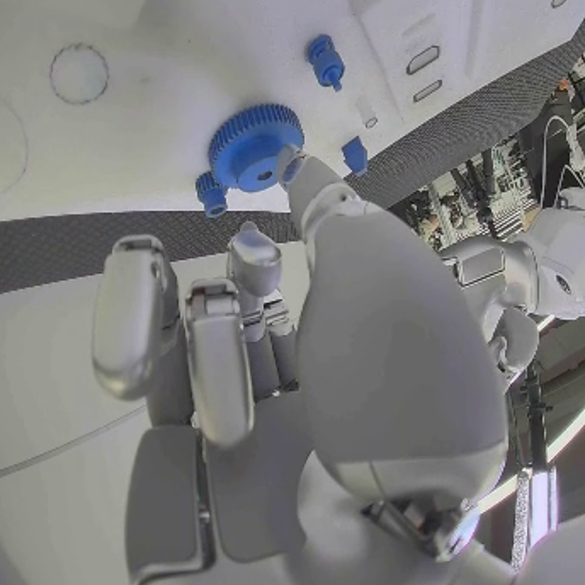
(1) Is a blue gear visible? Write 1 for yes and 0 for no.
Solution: 1
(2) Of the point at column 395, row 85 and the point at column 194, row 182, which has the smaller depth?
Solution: The point at column 395, row 85
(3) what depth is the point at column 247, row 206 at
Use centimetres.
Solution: 24.7 cm
